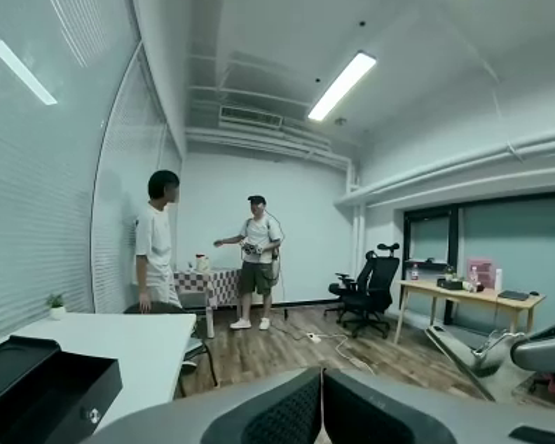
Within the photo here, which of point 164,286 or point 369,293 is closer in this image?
point 164,286

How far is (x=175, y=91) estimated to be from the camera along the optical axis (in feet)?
7.518

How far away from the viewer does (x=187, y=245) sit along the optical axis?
334.4 centimetres

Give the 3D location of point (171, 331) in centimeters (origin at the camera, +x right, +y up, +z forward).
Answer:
(-33.8, -31.8, 57.5)

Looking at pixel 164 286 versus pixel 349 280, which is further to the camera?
pixel 349 280

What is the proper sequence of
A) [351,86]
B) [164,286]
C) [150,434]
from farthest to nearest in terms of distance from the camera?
[351,86], [164,286], [150,434]

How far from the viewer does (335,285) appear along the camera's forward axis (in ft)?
10.138

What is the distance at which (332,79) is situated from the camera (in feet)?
6.933

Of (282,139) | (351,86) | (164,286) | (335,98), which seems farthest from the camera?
(282,139)

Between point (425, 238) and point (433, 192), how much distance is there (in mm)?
835

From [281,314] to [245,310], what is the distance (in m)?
0.720

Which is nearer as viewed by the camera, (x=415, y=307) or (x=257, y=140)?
(x=415, y=307)

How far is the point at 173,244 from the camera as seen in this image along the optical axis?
3076 mm

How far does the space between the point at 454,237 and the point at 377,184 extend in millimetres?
1403

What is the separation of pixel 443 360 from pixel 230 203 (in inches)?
145.09

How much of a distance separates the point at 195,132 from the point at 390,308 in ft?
14.005

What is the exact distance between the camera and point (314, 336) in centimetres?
226.0

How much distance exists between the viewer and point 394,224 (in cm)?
316.9

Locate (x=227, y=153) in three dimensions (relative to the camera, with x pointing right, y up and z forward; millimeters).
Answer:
(-878, 1209, 3762)

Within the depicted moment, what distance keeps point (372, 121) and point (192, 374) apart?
4.198 meters

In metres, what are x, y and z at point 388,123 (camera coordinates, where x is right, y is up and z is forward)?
(1.827, 1.773, 3.262)

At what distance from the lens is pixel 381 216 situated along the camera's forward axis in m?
3.470

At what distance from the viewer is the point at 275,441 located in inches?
2.11
